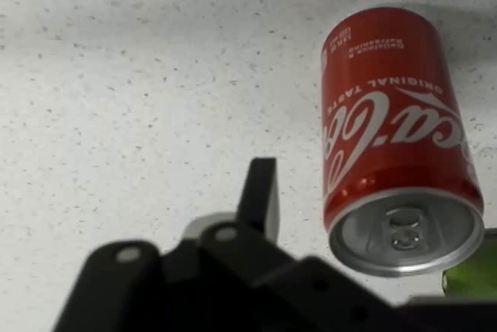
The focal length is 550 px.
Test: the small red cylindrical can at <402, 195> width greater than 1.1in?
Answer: yes
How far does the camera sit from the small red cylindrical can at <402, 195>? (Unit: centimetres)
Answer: That's 18.4cm.
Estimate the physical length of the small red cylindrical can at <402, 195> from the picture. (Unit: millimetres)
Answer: Roughly 111mm at its longest.
